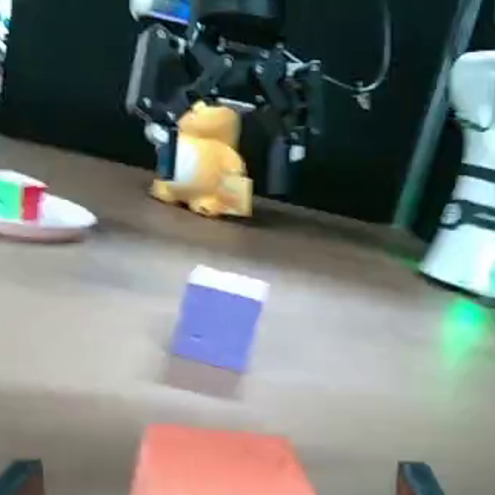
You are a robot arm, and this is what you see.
Current distance from fingertips to the purple block?
A: 11.6 inches B: 24.0 inches C: 16.7 inches
Answer: A
